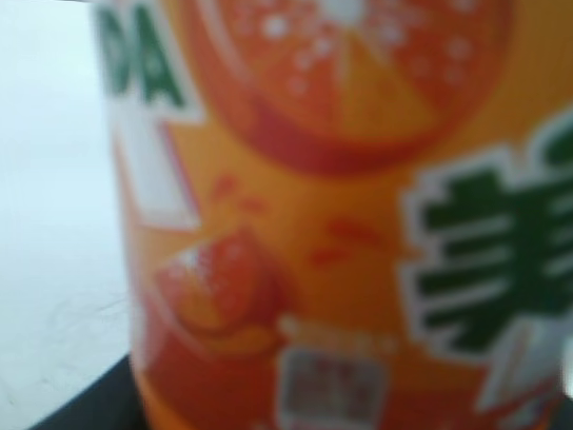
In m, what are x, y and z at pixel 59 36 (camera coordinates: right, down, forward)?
(-0.201, -0.159, 0.463)

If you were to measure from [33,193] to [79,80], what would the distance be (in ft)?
0.486

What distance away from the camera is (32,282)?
222mm

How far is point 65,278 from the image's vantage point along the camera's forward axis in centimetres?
22.5

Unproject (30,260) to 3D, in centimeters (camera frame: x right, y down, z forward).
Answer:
(-11.1, 2.0, 23.3)

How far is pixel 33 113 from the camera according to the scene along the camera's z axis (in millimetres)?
345

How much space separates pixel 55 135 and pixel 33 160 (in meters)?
0.031

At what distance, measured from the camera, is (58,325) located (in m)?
0.205

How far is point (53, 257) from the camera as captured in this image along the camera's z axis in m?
0.236

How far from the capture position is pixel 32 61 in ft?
1.356

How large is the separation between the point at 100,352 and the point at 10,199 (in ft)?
0.383

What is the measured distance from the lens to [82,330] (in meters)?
0.204

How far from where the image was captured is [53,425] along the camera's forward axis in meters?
0.078

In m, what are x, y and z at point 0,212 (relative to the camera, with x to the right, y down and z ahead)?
(-0.139, -0.002, 0.259)

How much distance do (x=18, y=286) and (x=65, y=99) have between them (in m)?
0.185

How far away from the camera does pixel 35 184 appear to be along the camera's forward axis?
280mm
